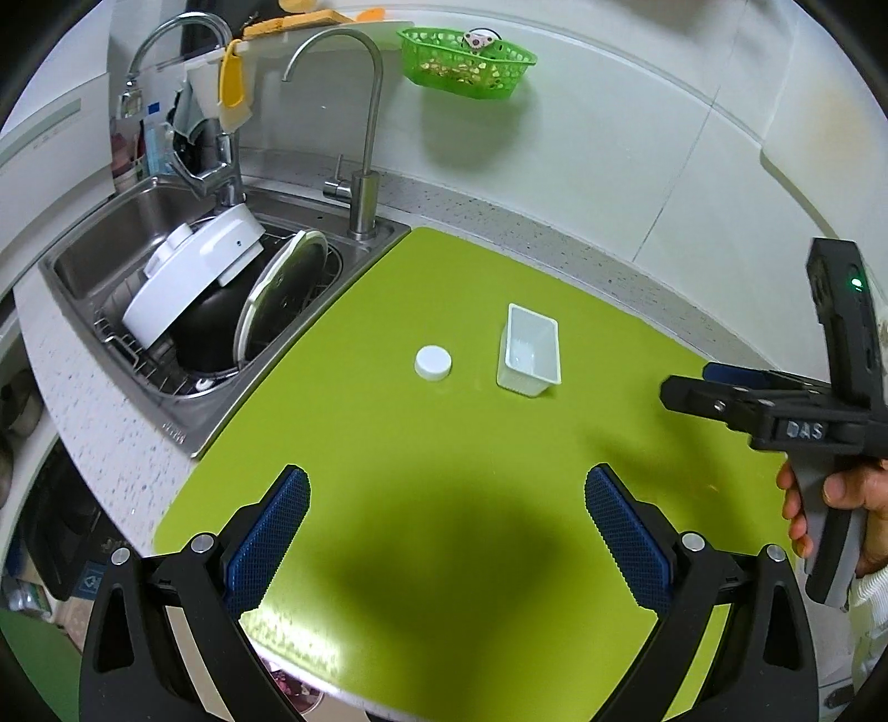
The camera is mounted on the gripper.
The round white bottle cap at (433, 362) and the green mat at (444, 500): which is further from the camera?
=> round white bottle cap
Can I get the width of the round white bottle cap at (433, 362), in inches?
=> 1.3
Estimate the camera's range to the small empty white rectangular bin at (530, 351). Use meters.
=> 0.341
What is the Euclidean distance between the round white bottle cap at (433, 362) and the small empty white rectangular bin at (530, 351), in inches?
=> 4.2
